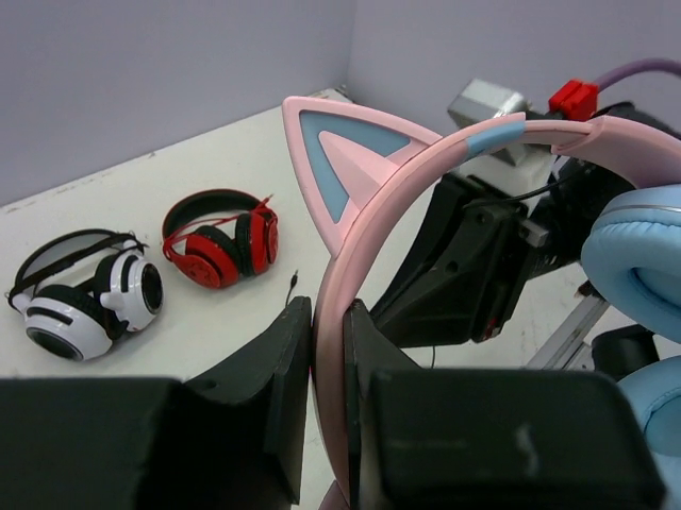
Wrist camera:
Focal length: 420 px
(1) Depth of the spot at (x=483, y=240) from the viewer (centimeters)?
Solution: 23.5
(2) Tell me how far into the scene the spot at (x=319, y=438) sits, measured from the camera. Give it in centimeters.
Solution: 48.4
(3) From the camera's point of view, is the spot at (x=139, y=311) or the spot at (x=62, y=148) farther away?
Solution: spot at (x=62, y=148)
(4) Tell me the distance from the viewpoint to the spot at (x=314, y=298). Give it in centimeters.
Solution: 60.1
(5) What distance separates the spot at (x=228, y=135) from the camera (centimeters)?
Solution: 80.9
